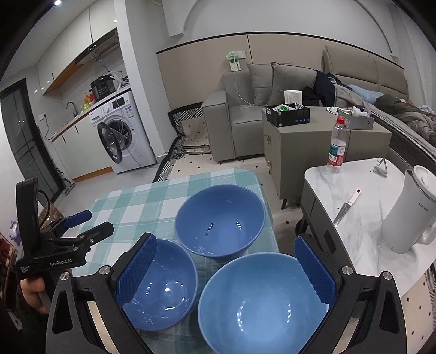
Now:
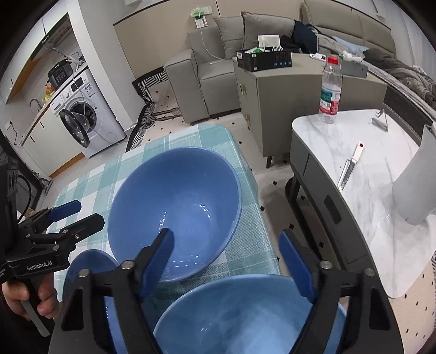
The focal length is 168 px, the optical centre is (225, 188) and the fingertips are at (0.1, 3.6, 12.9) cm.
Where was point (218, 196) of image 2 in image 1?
[248, 217]
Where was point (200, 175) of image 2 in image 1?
[237, 204]
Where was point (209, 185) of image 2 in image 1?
[242, 211]
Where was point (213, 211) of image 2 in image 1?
[244, 226]
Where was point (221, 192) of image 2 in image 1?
[251, 215]
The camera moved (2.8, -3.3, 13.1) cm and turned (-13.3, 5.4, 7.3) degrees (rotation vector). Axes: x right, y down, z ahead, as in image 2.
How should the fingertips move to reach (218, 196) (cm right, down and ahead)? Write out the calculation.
In image 1: (248, 217)
Lens distortion: too large to triangulate
Depth by eye: about 20.3 cm
Right of the camera = (x - centre x) * depth / focal length = (218 - 225) * 20.3 / 168 = -0.8 cm
Down from the camera = (y - centre y) * depth / focal length = (196 - 188) * 20.3 / 168 = 1.0 cm
From the fingertips = (right, down, depth) - fingertips = (-0.8, 1.0, 20.3) - (0.1, 3.6, 12.9) = (-0.9, -2.6, 7.4) cm
Between the fingers? no
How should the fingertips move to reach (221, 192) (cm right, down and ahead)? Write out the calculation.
In image 1: (251, 215)
Lens distortion: small
With the camera's turn undone = (251, 215) rotated by (13.3, -5.4, -7.3) degrees = (235, 173)
Shift in y = 173 - 192 = -19 px
Pixels from centre = 173 - 188 = -15 px
Depth = (focal length * move down - pixels from centre * move ahead) / shift = (168 * (-3.3) - (-15) * 13.1) / (-19) = (-554.4 - (-196.5)) / (-19) = -357.9 / (-19) = 18.8 cm
Right of the camera = (x - centre x) * depth / focal length = (221 - 225) * 18.8 / 168 = -0.4 cm
Down from the camera = (y - centre y) * depth / focal length = (192 - 188) * 18.8 / 168 = 0.4 cm
From the fingertips = (right, down, depth) - fingertips = (-0.4, 0.4, 18.8) - (0.1, 3.6, 12.9) = (-0.5, -3.2, 5.9) cm
Between the fingers? no
